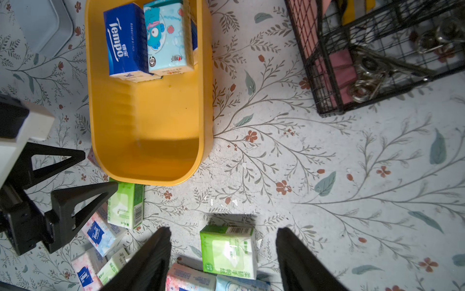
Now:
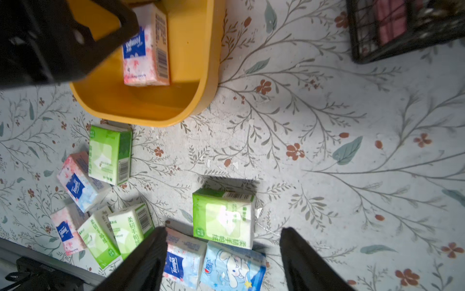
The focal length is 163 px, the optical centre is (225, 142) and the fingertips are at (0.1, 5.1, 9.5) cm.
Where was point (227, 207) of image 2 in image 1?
[231, 242]
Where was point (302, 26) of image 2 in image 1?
[275, 89]
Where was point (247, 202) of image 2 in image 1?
[247, 236]
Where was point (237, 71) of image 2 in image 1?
[229, 125]
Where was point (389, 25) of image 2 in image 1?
[337, 90]
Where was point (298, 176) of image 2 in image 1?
[289, 208]
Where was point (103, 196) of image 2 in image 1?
[119, 239]
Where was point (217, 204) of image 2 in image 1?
[222, 240]
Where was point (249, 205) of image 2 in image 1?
[249, 238]
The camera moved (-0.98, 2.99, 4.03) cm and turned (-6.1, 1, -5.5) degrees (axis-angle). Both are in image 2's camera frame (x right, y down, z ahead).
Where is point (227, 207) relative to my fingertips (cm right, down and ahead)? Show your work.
In image 1: (231, 242)
Lens distortion: small, but non-square pixels can throw off triangulation
Estimated depth ~ 18.4 cm
Right of the camera ~ 0.3 cm
Down from the camera ~ 6.8 cm
Offset = (right, down, depth) - fingertips = (0.3, 6.8, 18.4) - (0.1, 5.1, 9.5) = (0.2, 1.7, 8.9) cm
Between the fingers? no
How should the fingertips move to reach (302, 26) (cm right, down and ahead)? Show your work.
In image 1: (275, 89)
Lens distortion: small, but non-square pixels can throw off triangulation
Estimated depth ~ 16.8 cm
Right of the camera ~ 8.0 cm
Down from the camera ~ -11.1 cm
Offset = (right, down, depth) - fingertips = (8.0, -11.1, 16.8) - (0.1, 5.1, 9.5) = (7.9, -16.2, 7.3) cm
Between the fingers? no
